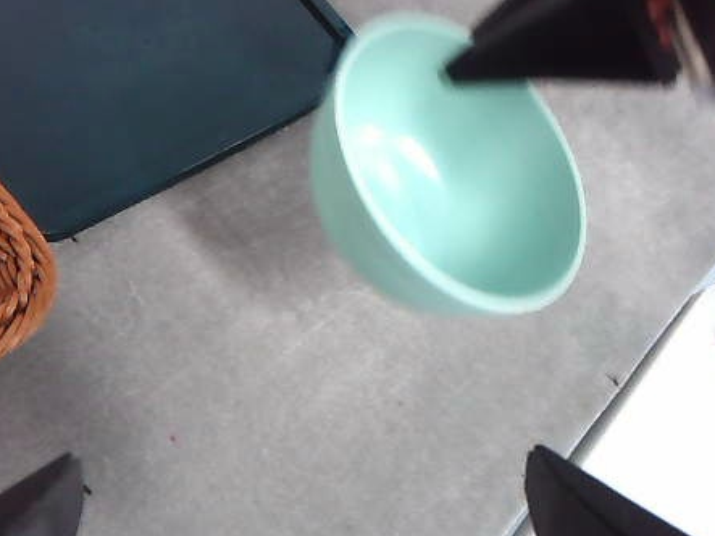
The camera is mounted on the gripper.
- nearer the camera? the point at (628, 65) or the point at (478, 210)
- The point at (628, 65).
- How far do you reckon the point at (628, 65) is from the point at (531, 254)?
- Approximately 8.7 cm.
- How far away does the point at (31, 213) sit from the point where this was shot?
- Approximately 34.7 cm.
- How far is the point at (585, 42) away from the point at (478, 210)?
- Approximately 9.2 cm.
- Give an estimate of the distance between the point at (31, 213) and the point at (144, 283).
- Approximately 6.3 cm.
